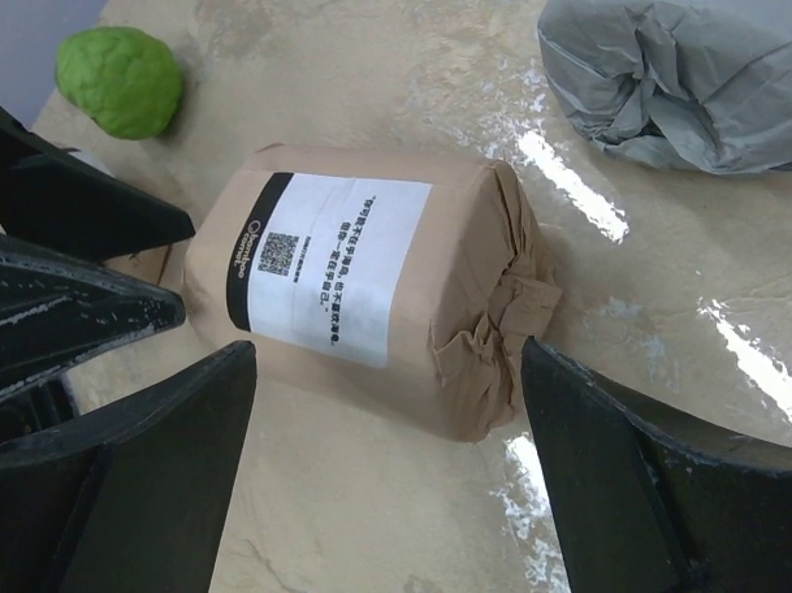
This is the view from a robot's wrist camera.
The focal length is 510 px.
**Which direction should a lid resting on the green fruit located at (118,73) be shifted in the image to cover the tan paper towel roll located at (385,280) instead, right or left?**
right

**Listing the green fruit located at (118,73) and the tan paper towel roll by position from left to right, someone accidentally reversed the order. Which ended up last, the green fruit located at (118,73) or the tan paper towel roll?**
the green fruit

